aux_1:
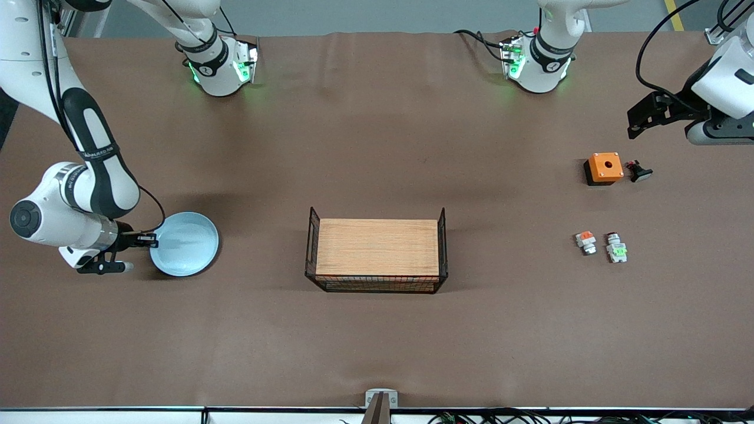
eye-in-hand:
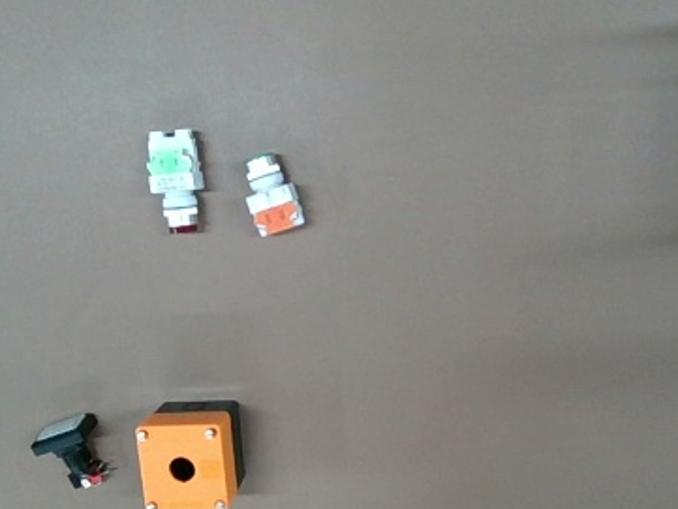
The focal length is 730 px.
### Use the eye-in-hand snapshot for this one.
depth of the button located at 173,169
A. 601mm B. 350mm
A. 601mm

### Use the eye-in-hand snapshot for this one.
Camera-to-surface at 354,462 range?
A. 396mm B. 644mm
B. 644mm

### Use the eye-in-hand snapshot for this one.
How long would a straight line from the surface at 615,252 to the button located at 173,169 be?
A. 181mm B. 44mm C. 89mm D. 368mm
D. 368mm

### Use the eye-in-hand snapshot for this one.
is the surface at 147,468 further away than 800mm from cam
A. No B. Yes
A. No

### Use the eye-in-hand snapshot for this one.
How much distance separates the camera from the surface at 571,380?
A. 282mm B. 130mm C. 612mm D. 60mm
C. 612mm

